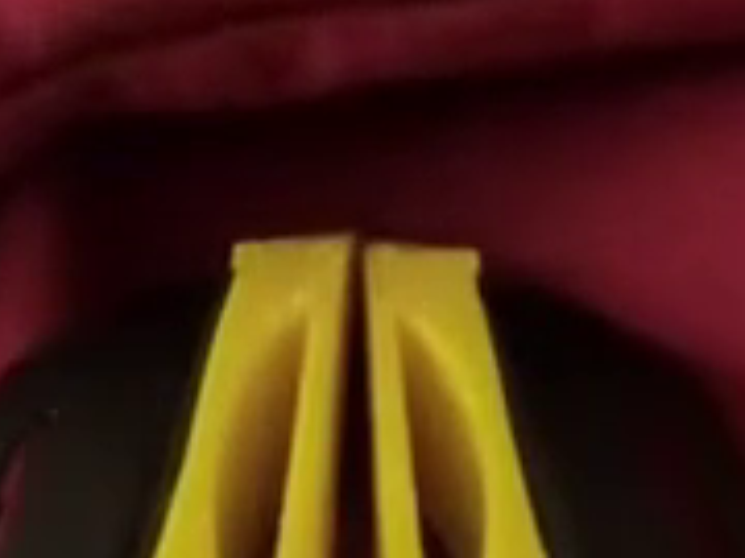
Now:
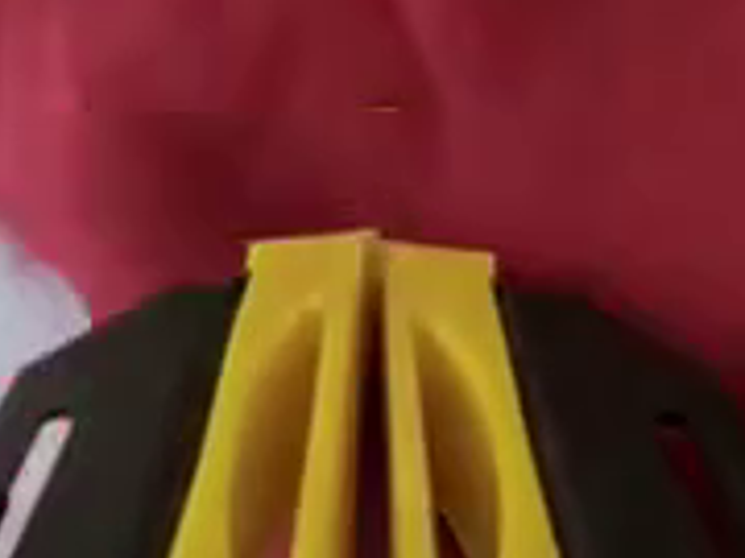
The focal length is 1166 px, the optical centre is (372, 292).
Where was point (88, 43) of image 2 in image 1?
moved
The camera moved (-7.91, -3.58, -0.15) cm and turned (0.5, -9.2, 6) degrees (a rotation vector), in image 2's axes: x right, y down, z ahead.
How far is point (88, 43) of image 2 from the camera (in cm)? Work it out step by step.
Match in image 1: it moved, so can't triangulate
Depth by eye ≈ 21.3 cm
